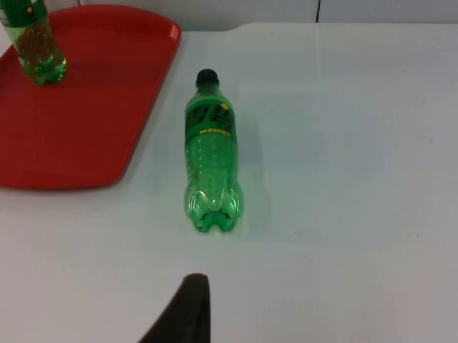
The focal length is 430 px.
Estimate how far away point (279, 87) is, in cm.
62.2
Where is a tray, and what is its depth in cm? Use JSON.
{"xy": [70, 132], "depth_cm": 56.7}
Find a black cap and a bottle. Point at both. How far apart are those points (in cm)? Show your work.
Black cap: pixel (207, 75), depth ≈ 57.5 cm
Bottle: pixel (213, 196), depth ≈ 44.0 cm
Gap in the image plane ≈ 15.7 cm
Depth gap = 57.5 − 44.0 = 13.5 cm
Distance = √(gap in the image plane² + depth gap²) = √(15.7² + 13.5²) = 20.7 cm
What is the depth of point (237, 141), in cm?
55.4
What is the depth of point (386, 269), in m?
0.431
